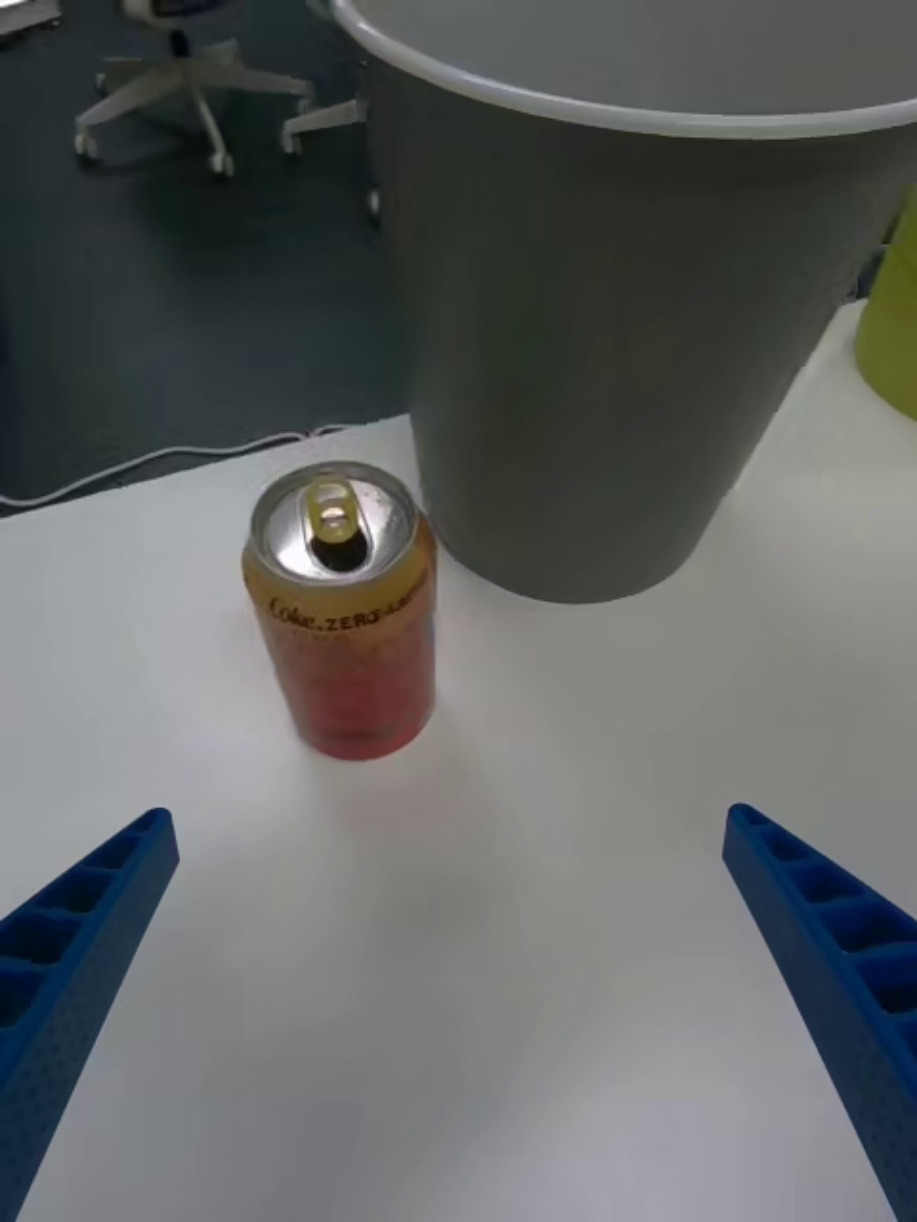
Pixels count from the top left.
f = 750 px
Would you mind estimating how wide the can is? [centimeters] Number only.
6.1
